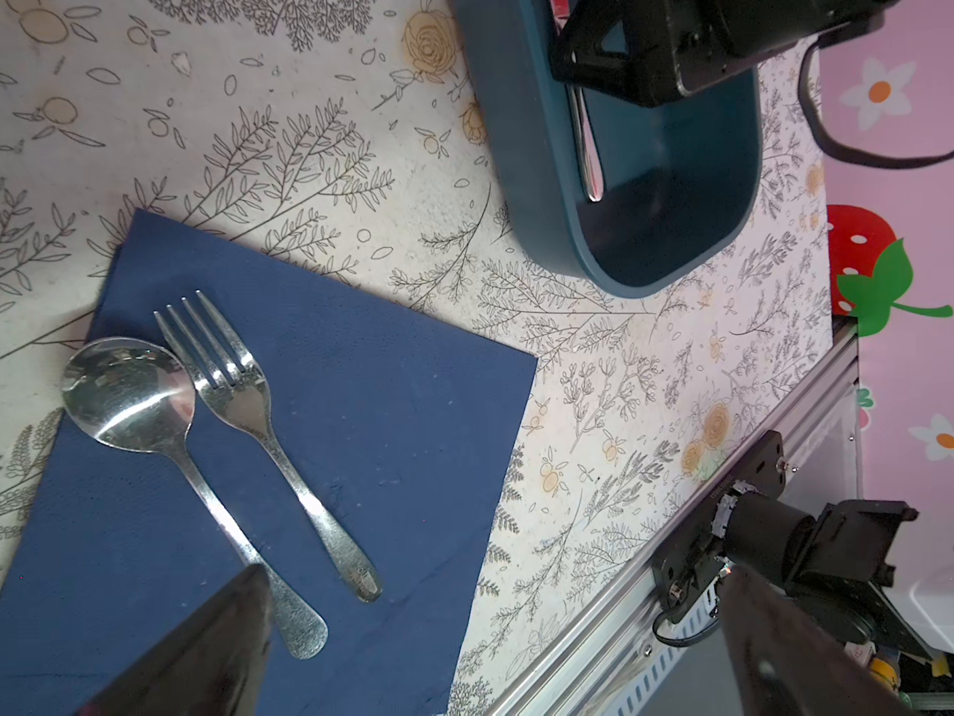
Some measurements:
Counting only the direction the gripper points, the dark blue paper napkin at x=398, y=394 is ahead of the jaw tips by 13.1 centimeters.
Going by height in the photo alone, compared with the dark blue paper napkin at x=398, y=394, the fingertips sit lower.
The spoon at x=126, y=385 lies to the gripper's left.
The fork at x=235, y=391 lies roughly 14.7 centimeters from the fingertips.
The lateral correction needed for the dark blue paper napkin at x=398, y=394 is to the left.
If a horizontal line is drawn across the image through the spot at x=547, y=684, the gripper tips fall above it.
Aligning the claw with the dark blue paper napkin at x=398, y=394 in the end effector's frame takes 4.9 centimeters to the left and 4.4 centimeters down.
